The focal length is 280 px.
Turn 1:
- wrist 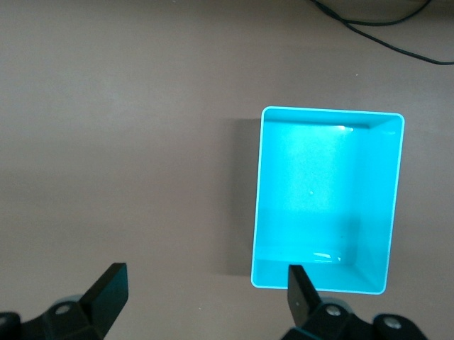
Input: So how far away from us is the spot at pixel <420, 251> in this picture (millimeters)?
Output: The spot at pixel <420, 251> sits about 578 millimeters away.
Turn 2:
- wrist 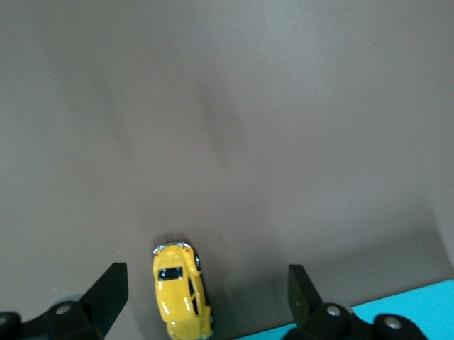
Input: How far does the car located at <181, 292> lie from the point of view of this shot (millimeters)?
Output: About 267 millimeters.
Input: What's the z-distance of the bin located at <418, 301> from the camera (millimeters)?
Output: Roughly 273 millimeters.
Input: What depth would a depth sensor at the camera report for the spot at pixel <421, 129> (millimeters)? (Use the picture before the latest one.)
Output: Its depth is about 555 millimeters.
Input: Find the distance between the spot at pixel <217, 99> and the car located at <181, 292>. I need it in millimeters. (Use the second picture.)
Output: My estimate is 192 millimeters.
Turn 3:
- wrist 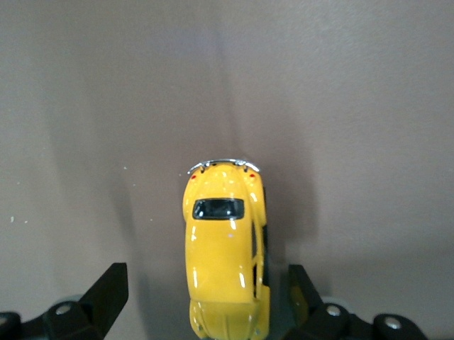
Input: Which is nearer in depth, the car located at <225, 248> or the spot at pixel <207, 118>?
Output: The car located at <225, 248> is nearer.
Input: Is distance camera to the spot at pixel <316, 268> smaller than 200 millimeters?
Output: Yes
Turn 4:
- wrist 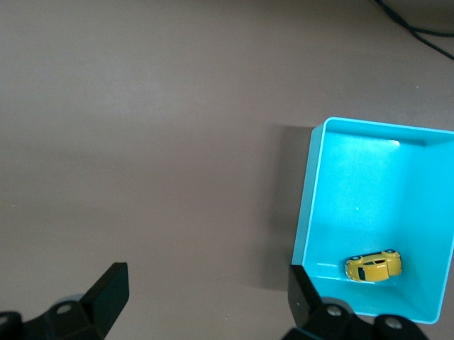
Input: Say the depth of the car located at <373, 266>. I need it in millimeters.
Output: Close to 515 millimeters.
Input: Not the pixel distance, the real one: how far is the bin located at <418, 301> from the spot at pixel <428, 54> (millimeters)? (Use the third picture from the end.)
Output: Roughly 237 millimeters in a straight line.
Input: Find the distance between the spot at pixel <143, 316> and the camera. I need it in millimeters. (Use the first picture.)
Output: About 609 millimeters.
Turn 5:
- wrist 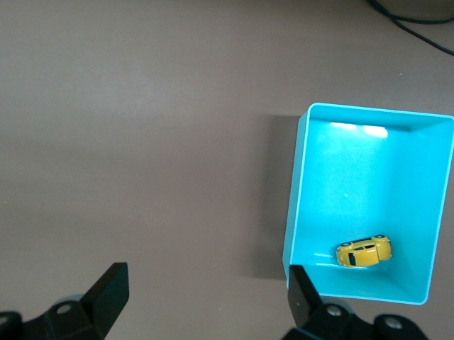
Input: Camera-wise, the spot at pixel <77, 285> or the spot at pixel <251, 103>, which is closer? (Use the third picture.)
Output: Going with the spot at pixel <251, 103>.
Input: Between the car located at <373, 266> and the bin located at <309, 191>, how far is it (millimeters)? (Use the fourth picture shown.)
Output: My estimate is 202 millimeters.
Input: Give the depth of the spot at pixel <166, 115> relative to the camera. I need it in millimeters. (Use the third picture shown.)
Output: Approximately 167 millimeters.
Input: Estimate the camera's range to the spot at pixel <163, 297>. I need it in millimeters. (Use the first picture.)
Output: Around 604 millimeters.
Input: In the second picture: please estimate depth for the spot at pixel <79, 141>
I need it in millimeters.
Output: About 289 millimeters.
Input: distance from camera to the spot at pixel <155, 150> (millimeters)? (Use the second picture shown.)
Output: I'd estimate 282 millimeters.
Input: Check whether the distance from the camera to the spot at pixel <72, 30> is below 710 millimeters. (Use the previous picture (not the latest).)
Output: Yes
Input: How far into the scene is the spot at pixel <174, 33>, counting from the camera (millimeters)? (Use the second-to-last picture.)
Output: The depth is 518 millimeters.
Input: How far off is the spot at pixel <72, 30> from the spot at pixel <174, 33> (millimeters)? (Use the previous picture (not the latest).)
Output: About 196 millimeters.
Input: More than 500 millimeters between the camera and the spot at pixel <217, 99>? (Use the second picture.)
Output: No
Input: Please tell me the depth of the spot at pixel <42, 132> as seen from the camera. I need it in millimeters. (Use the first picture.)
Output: Depth: 576 millimeters.
